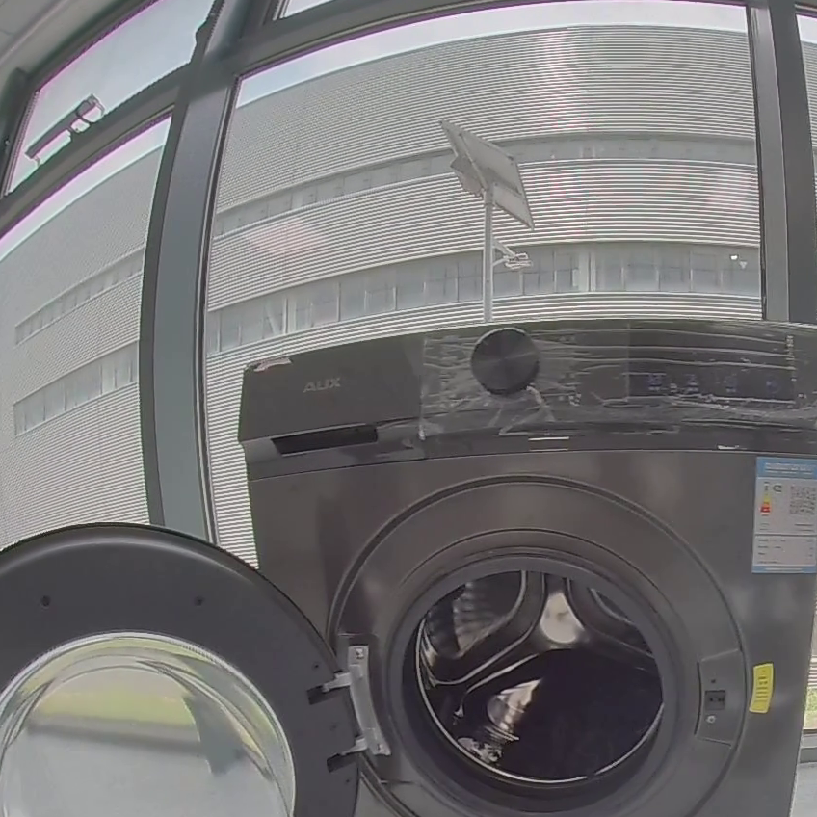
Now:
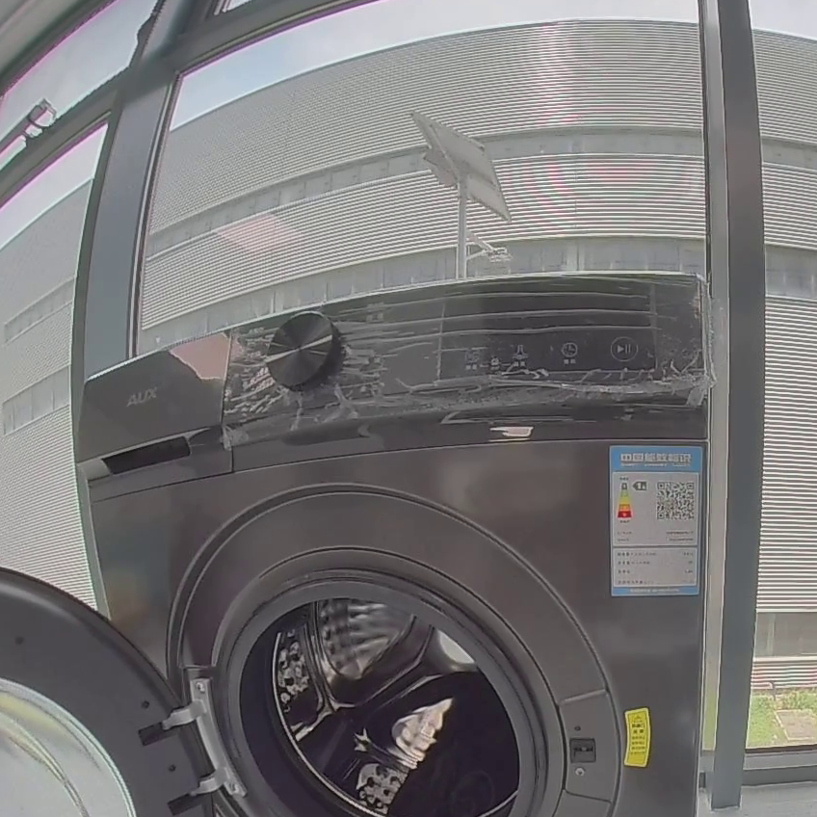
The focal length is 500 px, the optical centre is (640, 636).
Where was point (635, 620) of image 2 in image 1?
[767, 593]
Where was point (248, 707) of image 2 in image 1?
[406, 671]
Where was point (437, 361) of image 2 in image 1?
[626, 382]
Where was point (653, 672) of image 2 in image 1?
[778, 635]
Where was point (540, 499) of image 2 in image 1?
[702, 495]
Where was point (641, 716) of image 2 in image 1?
[766, 670]
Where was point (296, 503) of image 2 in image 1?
[484, 488]
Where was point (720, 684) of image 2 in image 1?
hidden
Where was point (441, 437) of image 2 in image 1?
[618, 441]
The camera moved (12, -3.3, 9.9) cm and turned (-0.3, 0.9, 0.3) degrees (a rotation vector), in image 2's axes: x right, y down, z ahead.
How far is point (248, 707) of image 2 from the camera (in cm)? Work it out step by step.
Same point in image 1: (406, 671)
Lens distortion: too large to triangulate
Depth by eye ~ 41.2 cm
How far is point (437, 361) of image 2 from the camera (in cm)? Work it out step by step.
Same point in image 1: (626, 382)
Lens distortion: too large to triangulate
Depth by eye ~ 30.9 cm
